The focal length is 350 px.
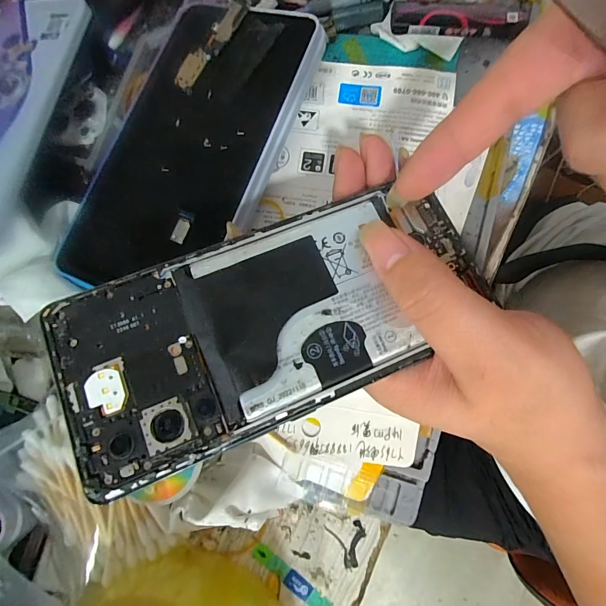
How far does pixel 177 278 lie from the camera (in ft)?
0.446

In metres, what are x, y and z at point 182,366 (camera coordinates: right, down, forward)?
(-0.044, 0.023, 0.127)

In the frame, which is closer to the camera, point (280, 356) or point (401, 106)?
point (280, 356)

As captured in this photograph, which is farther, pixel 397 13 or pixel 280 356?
pixel 397 13

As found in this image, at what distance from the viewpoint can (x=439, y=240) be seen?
148 mm

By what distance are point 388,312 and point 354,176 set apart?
0.063 m

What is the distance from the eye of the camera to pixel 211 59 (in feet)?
0.687

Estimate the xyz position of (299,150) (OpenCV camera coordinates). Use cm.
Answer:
(-0.2, -9.1, 20.9)

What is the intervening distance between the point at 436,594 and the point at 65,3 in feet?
3.720

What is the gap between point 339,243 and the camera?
14.4 cm

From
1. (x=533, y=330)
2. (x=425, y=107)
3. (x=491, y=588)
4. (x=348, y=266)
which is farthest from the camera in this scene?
(x=491, y=588)

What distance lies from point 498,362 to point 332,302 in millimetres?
60

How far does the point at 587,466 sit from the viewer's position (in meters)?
0.130

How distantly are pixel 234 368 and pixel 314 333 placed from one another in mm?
32

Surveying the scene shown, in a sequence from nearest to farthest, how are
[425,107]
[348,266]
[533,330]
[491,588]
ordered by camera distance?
[533,330] < [348,266] < [425,107] < [491,588]

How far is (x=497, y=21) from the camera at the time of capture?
0.213 m

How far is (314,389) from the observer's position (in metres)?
0.128

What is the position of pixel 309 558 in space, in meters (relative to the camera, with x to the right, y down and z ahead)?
(0.004, 0.137, 0.189)

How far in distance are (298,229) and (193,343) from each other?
6.2 cm

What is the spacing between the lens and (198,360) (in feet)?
0.421

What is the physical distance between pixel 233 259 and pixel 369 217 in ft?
0.194

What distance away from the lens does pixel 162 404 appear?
0.122m
